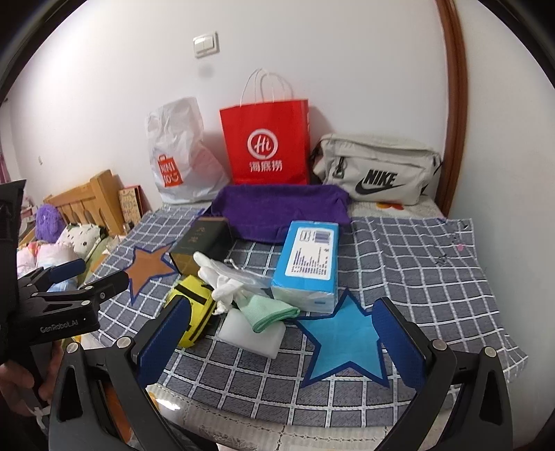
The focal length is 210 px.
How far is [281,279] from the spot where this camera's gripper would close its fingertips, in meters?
0.166

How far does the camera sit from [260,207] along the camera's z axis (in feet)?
1.826

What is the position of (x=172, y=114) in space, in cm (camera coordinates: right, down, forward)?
(-28.9, -32.1, 44.6)

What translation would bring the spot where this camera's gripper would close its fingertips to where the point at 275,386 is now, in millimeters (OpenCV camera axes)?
(-9, 149, 88)

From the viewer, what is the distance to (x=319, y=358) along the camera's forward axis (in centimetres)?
24.3

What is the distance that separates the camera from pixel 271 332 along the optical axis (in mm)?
253

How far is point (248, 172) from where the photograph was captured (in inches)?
23.84

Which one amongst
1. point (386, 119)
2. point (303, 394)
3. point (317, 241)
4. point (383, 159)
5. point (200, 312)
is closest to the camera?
point (303, 394)

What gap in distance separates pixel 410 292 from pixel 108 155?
1278 millimetres

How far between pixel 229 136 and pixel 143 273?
0.424 m

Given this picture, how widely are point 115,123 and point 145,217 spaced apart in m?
0.563

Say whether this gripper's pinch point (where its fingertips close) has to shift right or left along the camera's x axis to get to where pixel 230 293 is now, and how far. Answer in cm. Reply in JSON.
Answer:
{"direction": "left", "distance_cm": 6.5}

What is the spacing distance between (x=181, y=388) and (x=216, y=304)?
140 mm

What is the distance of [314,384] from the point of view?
8.39 inches

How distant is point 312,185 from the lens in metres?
0.632

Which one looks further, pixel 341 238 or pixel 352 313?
pixel 341 238

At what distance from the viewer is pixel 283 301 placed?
11.97 inches

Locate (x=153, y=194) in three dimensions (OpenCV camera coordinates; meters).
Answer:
(-0.595, -0.192, 0.855)

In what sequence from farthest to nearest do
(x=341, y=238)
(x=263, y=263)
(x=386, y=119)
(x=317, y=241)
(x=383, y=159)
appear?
(x=386, y=119), (x=383, y=159), (x=341, y=238), (x=263, y=263), (x=317, y=241)

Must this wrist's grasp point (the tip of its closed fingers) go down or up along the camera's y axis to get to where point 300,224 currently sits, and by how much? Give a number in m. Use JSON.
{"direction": "up", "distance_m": 0.058}

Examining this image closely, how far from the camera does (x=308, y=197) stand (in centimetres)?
57.3

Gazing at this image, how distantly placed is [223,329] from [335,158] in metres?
0.492

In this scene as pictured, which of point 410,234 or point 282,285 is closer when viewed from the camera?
point 282,285

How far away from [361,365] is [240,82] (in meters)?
0.757

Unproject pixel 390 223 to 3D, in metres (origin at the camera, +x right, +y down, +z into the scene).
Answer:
(0.263, -0.030, 0.470)

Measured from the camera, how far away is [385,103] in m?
0.504
